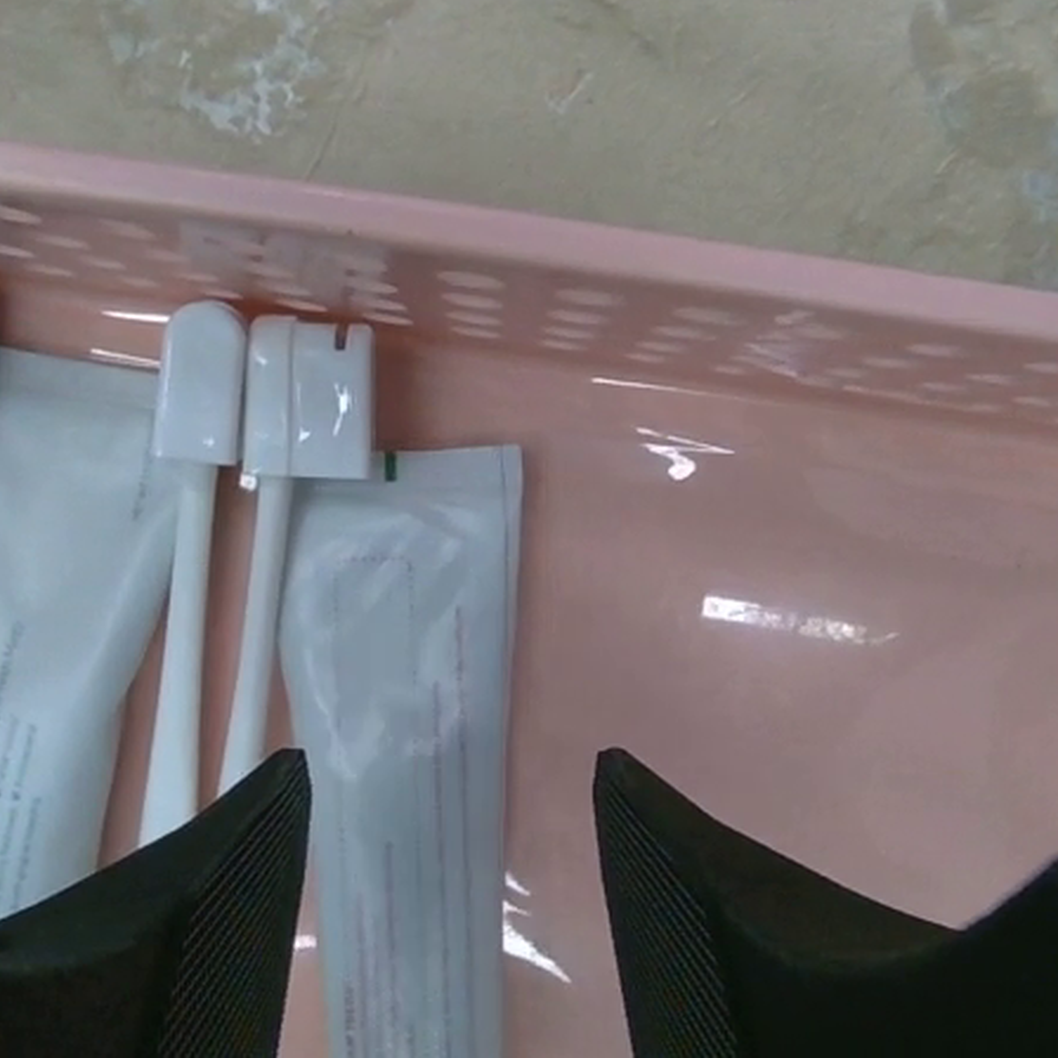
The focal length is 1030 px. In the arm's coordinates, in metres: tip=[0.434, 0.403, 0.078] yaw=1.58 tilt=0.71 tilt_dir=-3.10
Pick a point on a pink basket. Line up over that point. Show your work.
Pink basket: at (990, 586)
Spot straight below the gripper: (458, 701)
Gap right in the image ≈ 0.102 m
Gap up in the image ≈ 0.018 m
Image right, in the arm's axes = (cos(yaw), sin(yaw)) = (cos(1.58), sin(1.58)) = (-0.009, 1.000)
Image up, in the arm's axes = (-sin(yaw), cos(yaw)) = (-1.000, -0.009)
Move = gap right · image right + gap up · image up = 0.102 · (-0.009, 1.000) + 0.018 · (-1.000, -0.009) = (-0.019, 0.102) m
New position = tip + move = (0.434, 0.403) + (-0.019, 0.102) = (0.415, 0.505) m
Length of the move = √((-0.019)² + 0.102²) = 0.104 m
Lined up before the move (within 0.02 m)? 0.104 ≥ 0.02, so no
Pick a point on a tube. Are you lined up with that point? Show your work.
Tube: at (57, 516)
Spot straight below the gripper: (458, 701)
Gap right in the image ≈ -0.073 m
Gap up in the image ≈ 0.033 m
Image right, in the arm's axes = (cos(yaw), sin(yaw)) = (cos(1.58), sin(1.58)) = (-0.009, 1.000)
Image up, in the arm's axes = (-sin(yaw), cos(yaw)) = (-1.000, -0.009)
Move = gap right · image right + gap up · image up = -0.073 · (-0.009, 1.000) + 0.033 · (-1.000, -0.009) = (-0.032, -0.073) m
New position = tip + move = (0.434, 0.403) + (-0.032, -0.073) = (0.402, 0.330) m
Length of the move = √((-0.032)² + (-0.073)²) = 0.080 m
Lined up (within 0.02 m)? 0.080 ≥ 0.02, so no
